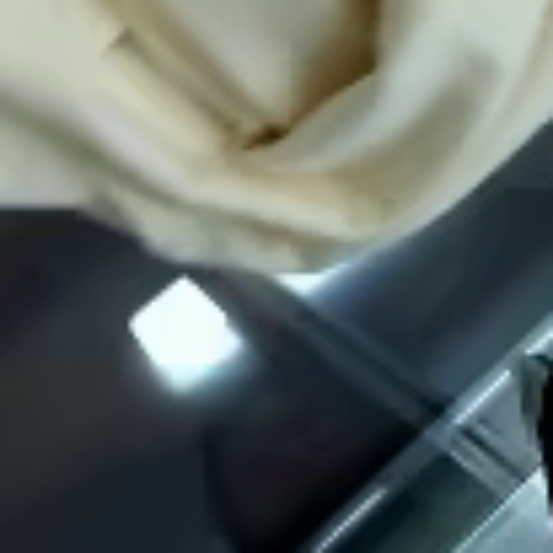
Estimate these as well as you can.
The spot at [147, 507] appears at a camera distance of 33 centimeters.
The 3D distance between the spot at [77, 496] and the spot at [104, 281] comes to 6 centimeters.
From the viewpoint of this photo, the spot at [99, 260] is 29 centimeters away.
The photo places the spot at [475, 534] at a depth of 37 centimeters.
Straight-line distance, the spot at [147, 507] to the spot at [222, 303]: 6 centimeters.
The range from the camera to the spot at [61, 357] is 30 centimeters.
